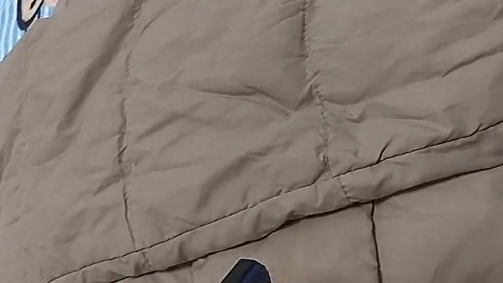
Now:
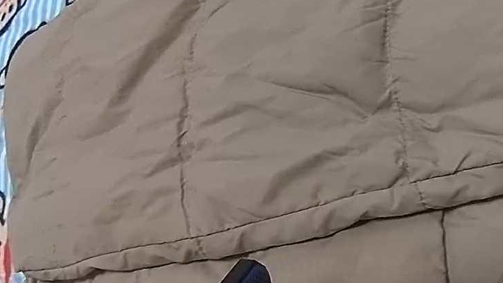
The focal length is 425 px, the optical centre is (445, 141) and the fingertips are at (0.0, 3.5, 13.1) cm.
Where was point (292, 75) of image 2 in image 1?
[217, 79]
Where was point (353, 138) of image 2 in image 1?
[276, 136]
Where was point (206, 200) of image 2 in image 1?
[147, 212]
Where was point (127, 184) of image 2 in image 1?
[80, 203]
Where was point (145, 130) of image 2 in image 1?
[91, 149]
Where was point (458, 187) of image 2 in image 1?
[382, 177]
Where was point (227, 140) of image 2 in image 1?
[162, 151]
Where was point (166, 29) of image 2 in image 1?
[105, 48]
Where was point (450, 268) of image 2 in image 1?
[382, 262]
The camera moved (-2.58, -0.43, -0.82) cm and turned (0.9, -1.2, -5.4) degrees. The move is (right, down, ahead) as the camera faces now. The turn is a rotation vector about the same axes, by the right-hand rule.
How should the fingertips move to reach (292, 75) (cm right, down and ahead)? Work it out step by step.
Same point in image 1: (217, 79)
Lens distortion: too large to triangulate
Estimated depth ≈ 16.7 cm
Right of the camera ≈ -6.3 cm
Down from the camera ≈ -2.8 cm
From the fingertips = (right, down, depth) - fingertips = (-6.3, -2.8, 16.7) - (0.0, 3.5, 13.1) = (-6.3, -6.3, 3.6) cm
If I closed now, would that point be between the fingertips? no
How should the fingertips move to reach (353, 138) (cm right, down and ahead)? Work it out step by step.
Same point in image 1: (276, 136)
Lens distortion: too large to triangulate
Estimated depth ≈ 16.6 cm
Right of the camera = (x - centre x) × depth / focal length = (353 - 445) × 16.6 / 425 = -3.6 cm
Down from the camera = (y - centre y) × depth / focal length = (138 - 141) × 16.6 / 425 = -0.1 cm
From the fingertips = (right, down, depth) - fingertips = (-3.6, -0.1, 16.6) - (0.0, 3.5, 13.1) = (-3.6, -3.6, 3.5) cm
If I closed now, would that point be between the fingertips? no
